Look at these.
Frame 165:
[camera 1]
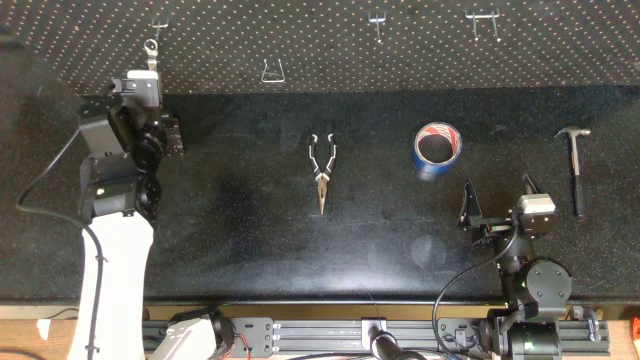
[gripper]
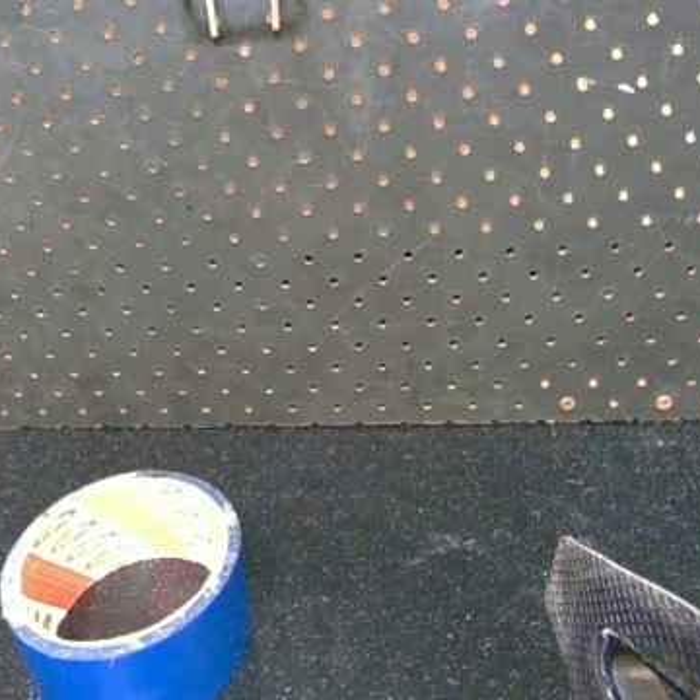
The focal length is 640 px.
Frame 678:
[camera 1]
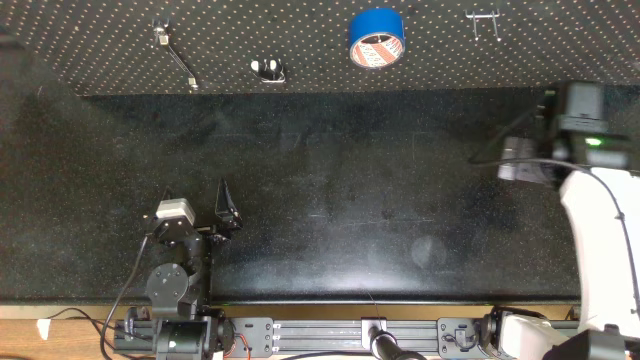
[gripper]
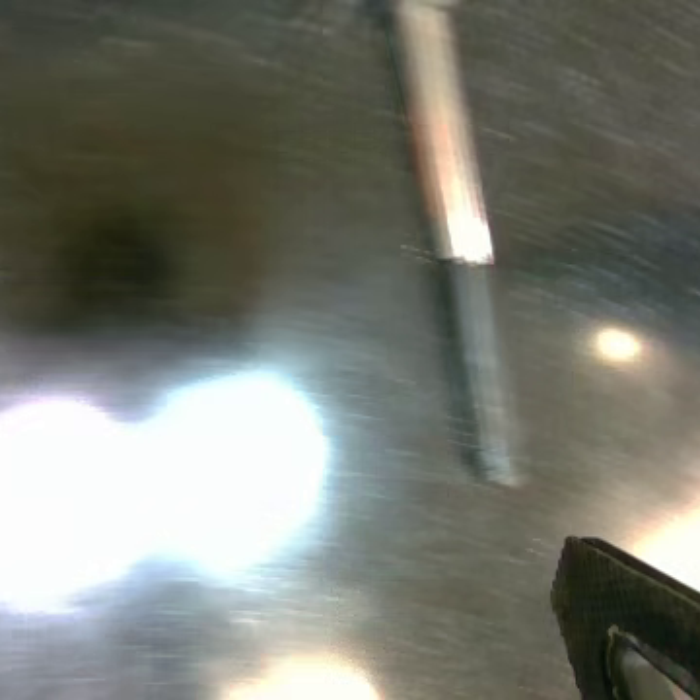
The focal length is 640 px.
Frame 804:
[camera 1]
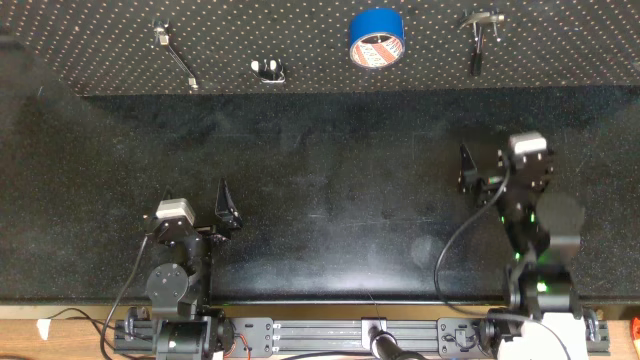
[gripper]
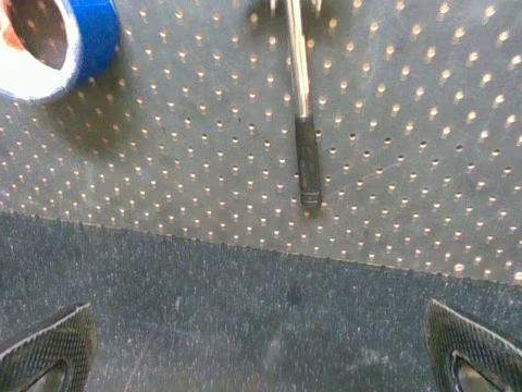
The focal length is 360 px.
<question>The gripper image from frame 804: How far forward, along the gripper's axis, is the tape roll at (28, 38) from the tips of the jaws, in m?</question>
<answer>About 0.214 m.</answer>
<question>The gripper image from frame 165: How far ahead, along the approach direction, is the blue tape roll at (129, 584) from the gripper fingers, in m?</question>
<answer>About 0.130 m.</answer>
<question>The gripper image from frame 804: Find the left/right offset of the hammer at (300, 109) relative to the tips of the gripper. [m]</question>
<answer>0.025 m to the right.</answer>
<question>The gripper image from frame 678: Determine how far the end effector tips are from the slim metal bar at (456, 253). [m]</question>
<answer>About 0.146 m.</answer>
